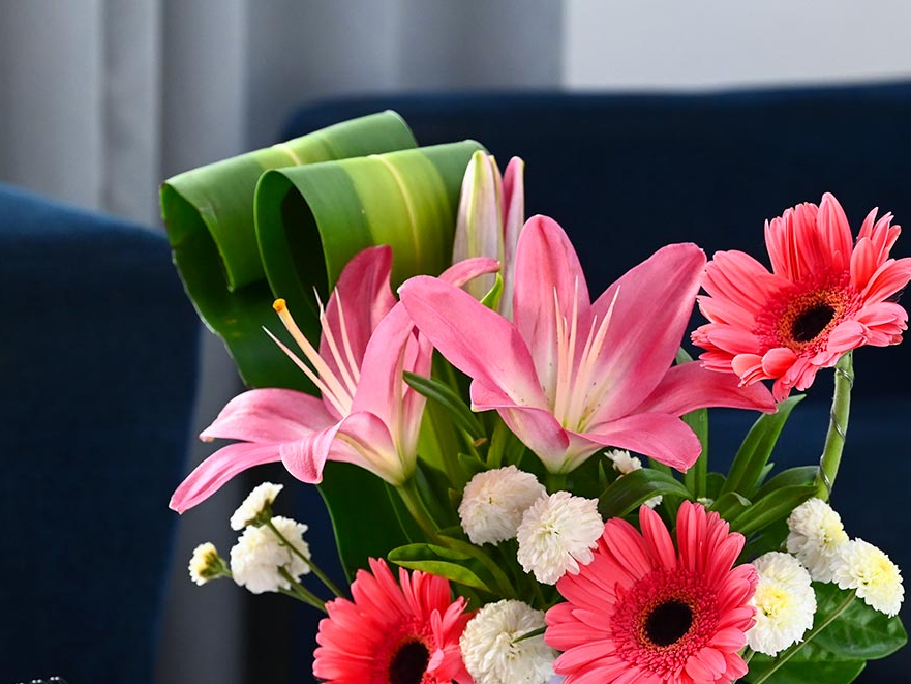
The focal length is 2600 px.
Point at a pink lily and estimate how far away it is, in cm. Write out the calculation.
Pixel: (581, 353)
Edge pixels: (400, 296), (771, 407)
Apparent size = sqrt((771 - 400)^2 + (407 - 296)^2) = 387 px
Actual size: about 17.0 cm
Distance = focal length * actual size / apparent size = 2600 * 17.0 / 387 = 114.2 cm
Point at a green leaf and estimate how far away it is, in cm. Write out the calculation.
Pixel: (234, 237)
Edge pixels: (207, 324), (347, 121)
Apparent size = sqrt((347 - 207)^2 + (324 - 121)^2) = 247 px
Actual size: about 11.6 cm
Distance = focal length * actual size / apparent size = 2600 * 11.6 / 247 = 122.1 cm
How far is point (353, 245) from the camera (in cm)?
117.3
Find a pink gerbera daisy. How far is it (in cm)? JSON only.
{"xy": [654, 620], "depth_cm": 110.3}
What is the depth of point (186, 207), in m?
1.20
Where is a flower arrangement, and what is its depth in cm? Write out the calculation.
Pixel: (544, 454)
Edge pixels: (186, 287), (902, 594)
Apparent size = sqrt((902 - 186)^2 + (594 - 287)^2) = 779 px
Actual size: about 34.3 cm
Distance = focal length * actual size / apparent size = 2600 * 34.3 / 779 = 114.5 cm
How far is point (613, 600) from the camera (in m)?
1.11
